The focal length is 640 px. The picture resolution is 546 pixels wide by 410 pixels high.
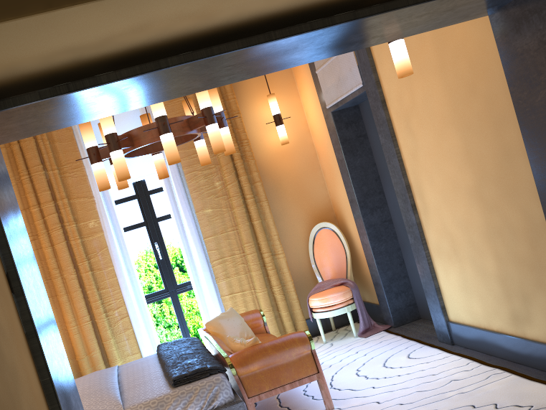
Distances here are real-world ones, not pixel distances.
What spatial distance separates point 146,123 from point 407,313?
309cm

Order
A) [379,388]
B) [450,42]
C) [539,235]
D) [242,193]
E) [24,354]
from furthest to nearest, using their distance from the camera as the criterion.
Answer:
[242,193] → [379,388] → [450,42] → [539,235] → [24,354]

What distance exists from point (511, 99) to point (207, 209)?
137 inches

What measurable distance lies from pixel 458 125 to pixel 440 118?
0.21 m

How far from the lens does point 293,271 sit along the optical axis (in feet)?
22.3

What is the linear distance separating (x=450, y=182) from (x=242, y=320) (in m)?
2.19

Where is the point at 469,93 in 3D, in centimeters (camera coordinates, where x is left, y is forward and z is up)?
(-121, 403, 68)

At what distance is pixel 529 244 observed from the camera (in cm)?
388

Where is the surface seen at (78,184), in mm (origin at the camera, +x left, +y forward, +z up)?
(1901, 6151, 204)

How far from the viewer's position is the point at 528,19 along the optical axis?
3.05 metres

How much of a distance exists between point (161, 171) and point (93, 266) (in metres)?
1.63

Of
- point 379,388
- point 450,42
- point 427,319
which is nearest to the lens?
point 450,42

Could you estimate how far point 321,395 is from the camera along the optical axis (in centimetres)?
444

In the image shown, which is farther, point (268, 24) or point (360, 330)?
point (360, 330)

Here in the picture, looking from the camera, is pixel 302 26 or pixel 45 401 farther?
pixel 302 26

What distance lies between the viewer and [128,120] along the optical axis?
6682mm

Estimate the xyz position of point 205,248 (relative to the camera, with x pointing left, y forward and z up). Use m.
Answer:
(0.70, 6.51, -0.44)

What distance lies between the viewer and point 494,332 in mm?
4502

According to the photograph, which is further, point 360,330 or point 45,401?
point 360,330

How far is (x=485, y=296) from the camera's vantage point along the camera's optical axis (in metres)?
4.51

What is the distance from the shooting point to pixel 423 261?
5169mm

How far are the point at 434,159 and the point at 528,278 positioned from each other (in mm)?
1102

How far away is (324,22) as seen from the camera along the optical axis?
8.12ft
